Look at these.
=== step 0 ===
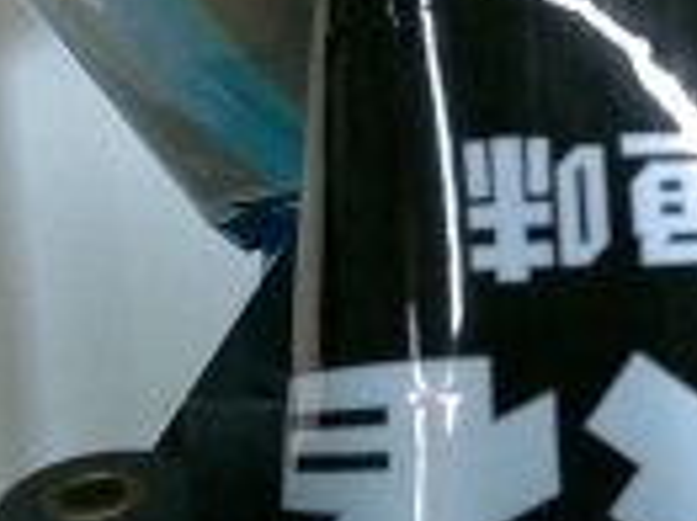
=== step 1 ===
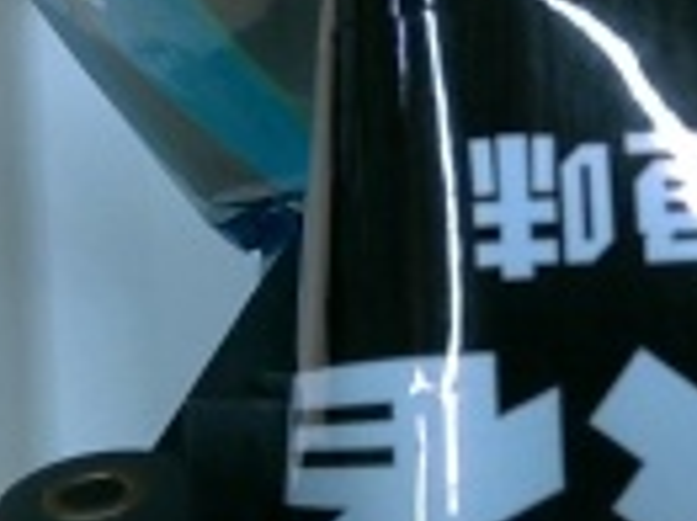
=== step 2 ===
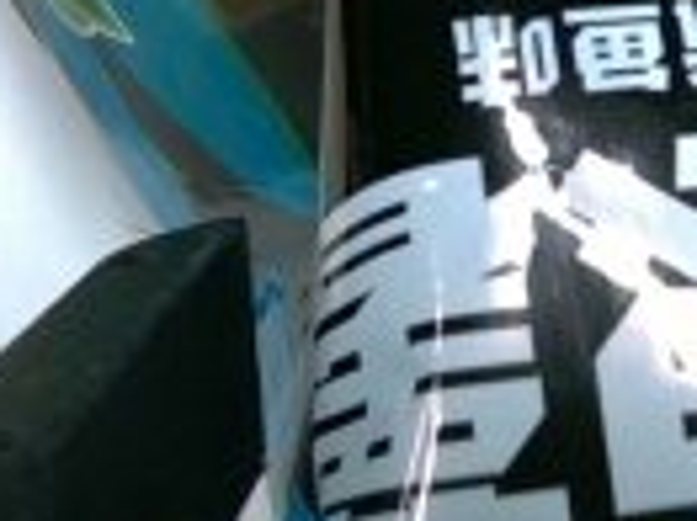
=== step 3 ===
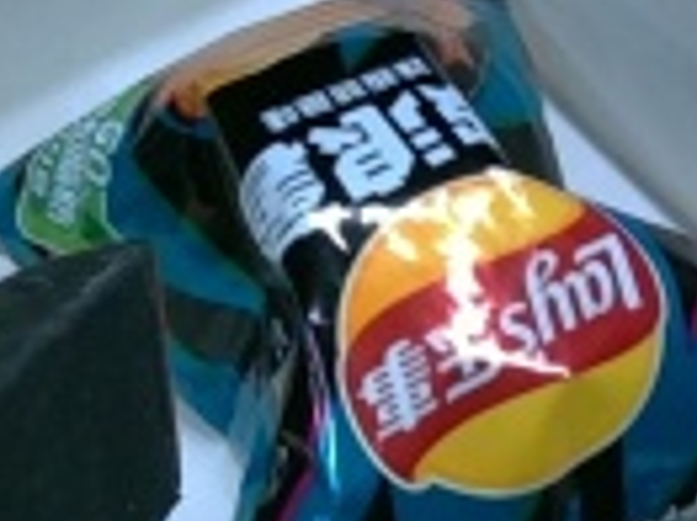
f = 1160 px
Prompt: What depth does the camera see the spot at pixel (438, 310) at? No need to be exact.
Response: About 199 mm.

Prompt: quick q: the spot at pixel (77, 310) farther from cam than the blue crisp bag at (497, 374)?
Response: No.

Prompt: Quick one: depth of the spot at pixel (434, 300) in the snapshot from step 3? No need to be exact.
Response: About 200 mm.

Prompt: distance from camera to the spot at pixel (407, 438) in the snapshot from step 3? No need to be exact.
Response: About 195 mm.

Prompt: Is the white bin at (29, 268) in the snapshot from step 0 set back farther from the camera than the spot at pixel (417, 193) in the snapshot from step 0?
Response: Yes.

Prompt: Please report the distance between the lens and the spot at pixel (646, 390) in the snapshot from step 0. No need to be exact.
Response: About 60 mm.

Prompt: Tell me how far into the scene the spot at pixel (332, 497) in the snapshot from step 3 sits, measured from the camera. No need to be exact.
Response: About 194 mm.

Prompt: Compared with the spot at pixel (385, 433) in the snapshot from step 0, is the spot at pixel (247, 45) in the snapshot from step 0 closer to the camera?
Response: No.

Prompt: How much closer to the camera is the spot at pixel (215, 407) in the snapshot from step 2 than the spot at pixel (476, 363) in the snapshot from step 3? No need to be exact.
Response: 105 mm.

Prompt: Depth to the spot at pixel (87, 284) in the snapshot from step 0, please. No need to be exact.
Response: About 236 mm.

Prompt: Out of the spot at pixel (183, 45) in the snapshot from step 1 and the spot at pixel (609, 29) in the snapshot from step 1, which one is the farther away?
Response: The spot at pixel (183, 45) in the snapshot from step 1.

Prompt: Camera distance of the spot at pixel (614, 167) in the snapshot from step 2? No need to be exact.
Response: About 68 mm.

